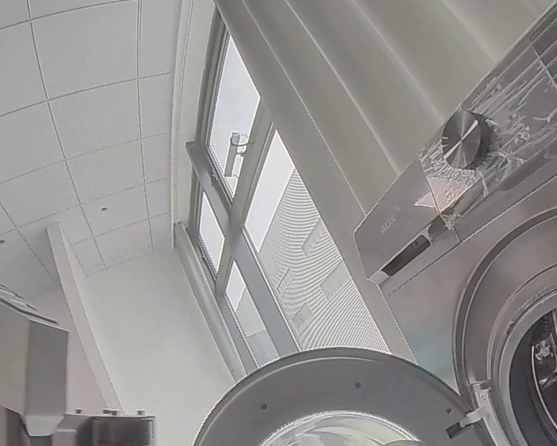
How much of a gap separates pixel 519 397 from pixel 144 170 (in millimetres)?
3496

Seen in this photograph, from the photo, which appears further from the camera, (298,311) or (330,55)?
(298,311)

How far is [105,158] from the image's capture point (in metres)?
3.10

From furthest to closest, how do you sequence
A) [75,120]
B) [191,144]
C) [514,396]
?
1. [191,144]
2. [75,120]
3. [514,396]

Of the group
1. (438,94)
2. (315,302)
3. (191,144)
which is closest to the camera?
(438,94)

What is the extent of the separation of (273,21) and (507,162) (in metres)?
1.35

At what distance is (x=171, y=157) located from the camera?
3.47 meters

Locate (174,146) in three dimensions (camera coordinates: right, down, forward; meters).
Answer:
(-0.893, -0.675, 3.374)

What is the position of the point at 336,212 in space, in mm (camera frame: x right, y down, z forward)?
(200, -41, 1332)

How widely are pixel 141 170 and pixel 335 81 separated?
102.91 inches

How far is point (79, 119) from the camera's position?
2672 millimetres

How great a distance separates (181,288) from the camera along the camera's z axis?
14.049 feet

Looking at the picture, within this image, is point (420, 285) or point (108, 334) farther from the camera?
point (108, 334)

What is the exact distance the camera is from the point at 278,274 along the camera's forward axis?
275.9cm

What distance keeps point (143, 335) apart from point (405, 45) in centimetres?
379.9

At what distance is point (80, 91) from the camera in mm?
2495

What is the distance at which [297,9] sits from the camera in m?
1.29

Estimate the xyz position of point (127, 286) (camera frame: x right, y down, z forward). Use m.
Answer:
(-1.702, 0.626, 4.179)

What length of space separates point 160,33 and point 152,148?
1073mm

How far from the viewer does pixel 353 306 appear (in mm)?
1967

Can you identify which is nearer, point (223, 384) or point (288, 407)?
point (288, 407)

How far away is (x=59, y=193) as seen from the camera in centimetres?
314.4

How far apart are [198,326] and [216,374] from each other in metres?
0.57
